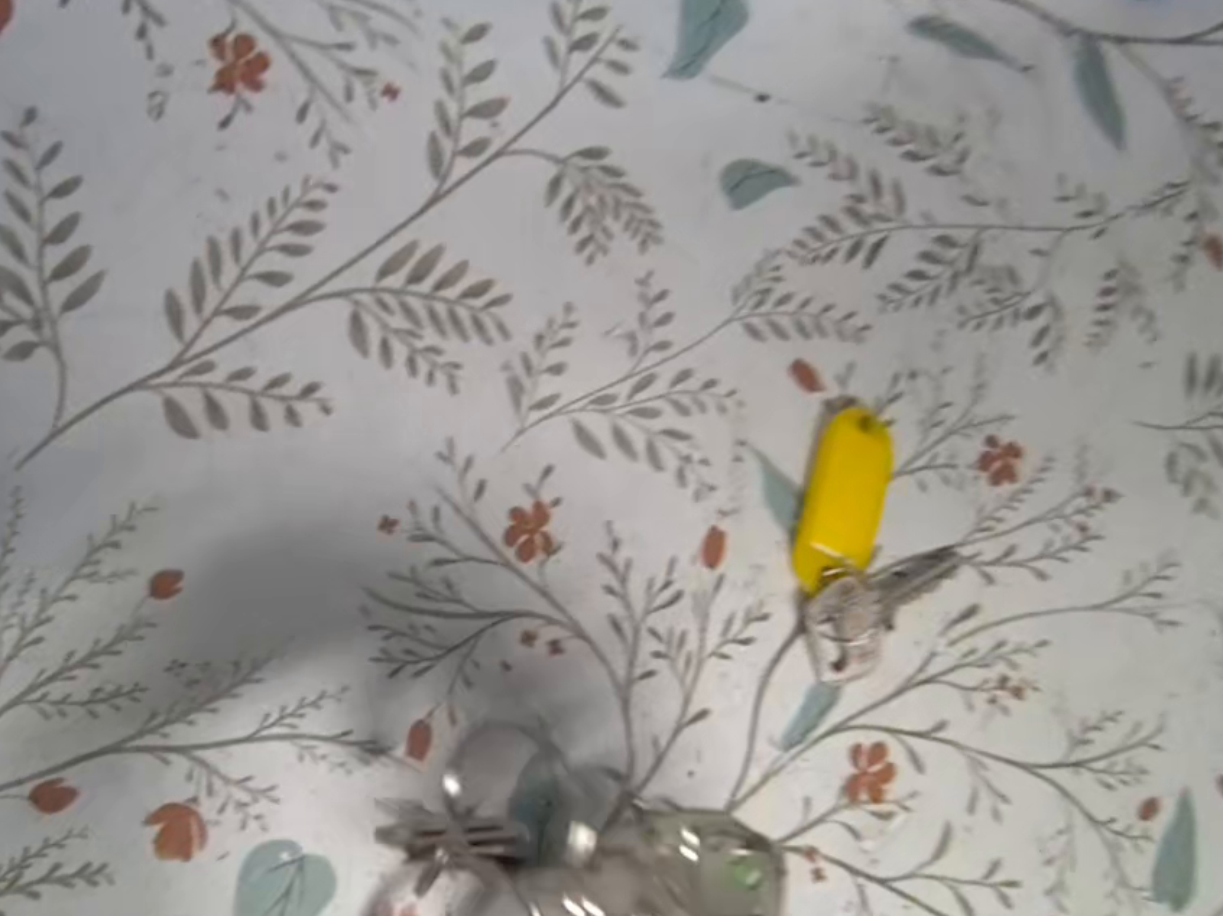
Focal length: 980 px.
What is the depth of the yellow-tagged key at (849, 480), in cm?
24.2
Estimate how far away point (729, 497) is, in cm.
24.2
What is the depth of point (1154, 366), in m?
0.288
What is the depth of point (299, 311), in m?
0.213
